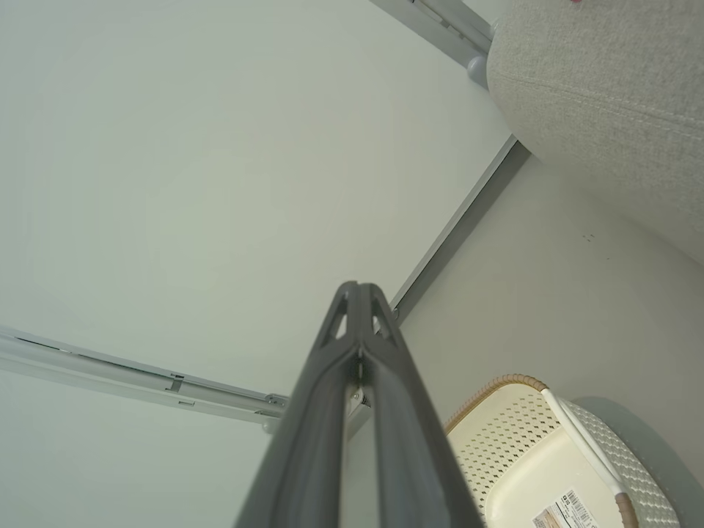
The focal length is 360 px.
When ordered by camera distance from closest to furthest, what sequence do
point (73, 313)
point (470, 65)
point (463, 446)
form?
1. point (463, 446)
2. point (470, 65)
3. point (73, 313)

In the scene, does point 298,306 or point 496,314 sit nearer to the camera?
point 496,314

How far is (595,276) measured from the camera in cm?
54.4

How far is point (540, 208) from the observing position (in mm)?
688

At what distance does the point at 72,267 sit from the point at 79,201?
165 millimetres

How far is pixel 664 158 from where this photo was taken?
0.692 feet

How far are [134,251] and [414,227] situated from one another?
0.612m

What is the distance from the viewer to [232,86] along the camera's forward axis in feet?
2.039

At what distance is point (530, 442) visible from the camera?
0.499 meters

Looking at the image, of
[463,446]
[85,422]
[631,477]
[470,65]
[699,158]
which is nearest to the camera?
[699,158]

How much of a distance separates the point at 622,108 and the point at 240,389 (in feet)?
3.371

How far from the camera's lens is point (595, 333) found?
1.691ft

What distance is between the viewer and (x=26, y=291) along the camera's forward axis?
0.774 m

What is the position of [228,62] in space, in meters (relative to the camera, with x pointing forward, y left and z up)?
(0.601, 0.210, 0.342)

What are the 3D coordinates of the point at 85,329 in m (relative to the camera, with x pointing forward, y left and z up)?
(0.848, 0.645, -0.160)

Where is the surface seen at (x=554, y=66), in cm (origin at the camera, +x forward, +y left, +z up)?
(28.8, -16.4, 16.0)

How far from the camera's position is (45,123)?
1.988ft

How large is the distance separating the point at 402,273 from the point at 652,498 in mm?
601

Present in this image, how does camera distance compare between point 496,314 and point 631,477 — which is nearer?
point 631,477

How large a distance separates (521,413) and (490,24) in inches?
24.69

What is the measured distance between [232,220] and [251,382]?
500 millimetres

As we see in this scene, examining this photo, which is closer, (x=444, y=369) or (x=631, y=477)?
(x=631, y=477)

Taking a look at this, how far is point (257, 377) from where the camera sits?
1003mm
